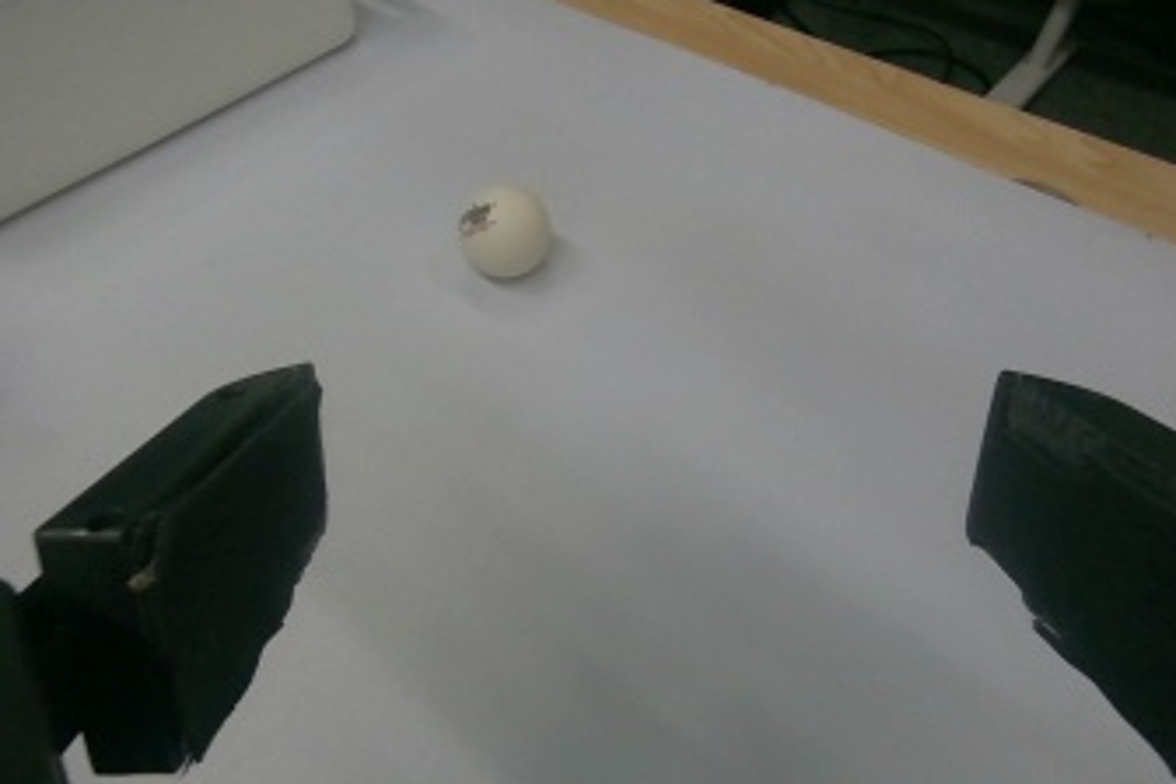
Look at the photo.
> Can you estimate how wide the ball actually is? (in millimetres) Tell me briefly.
Around 37 mm across.
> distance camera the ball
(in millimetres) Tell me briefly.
Roughly 311 mm.
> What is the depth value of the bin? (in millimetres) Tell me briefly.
Looks like 344 mm.
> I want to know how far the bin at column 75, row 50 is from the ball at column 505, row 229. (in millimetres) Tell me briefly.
I get 220 mm.
